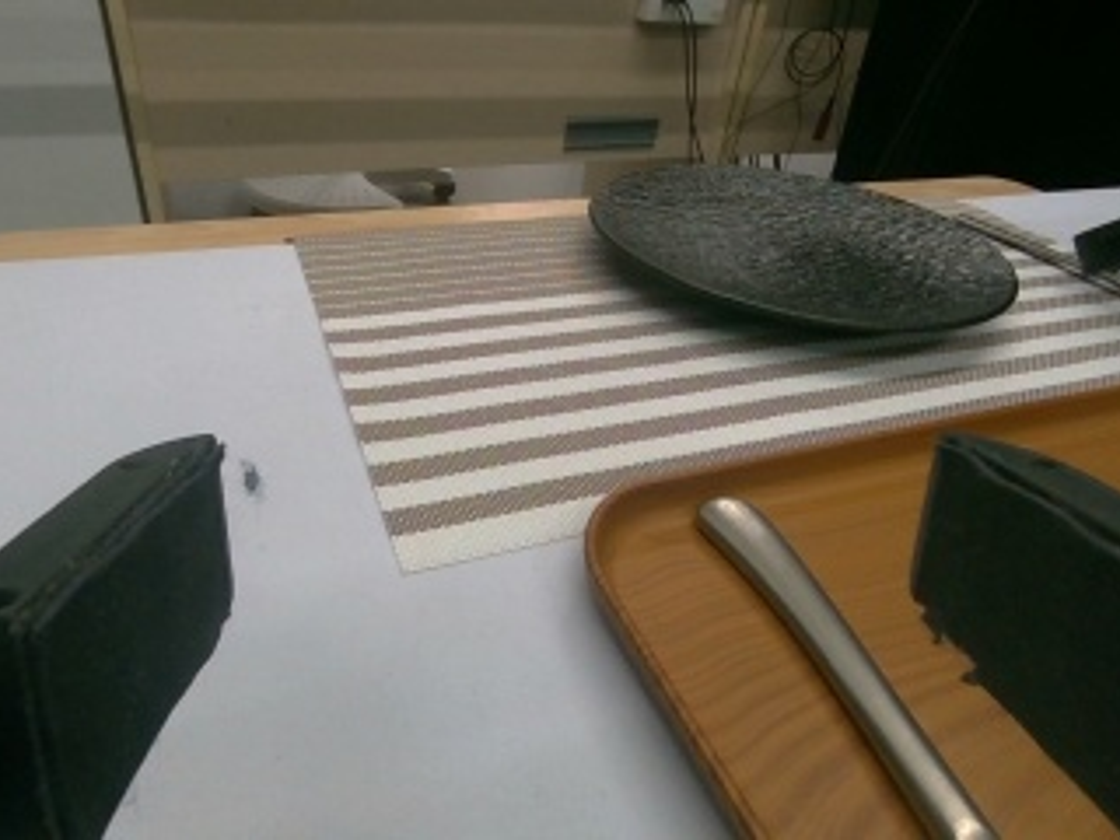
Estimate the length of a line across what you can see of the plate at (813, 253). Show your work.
Actual size ≈ 20.1 cm
Opposite edges: (589, 207), (1018, 292)
Apparent size = sqrt((1018 - 589)^2 + (292 - 207)^2) = 437 px
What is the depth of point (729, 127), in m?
1.638
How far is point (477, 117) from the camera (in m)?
1.442
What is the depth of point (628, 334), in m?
0.330
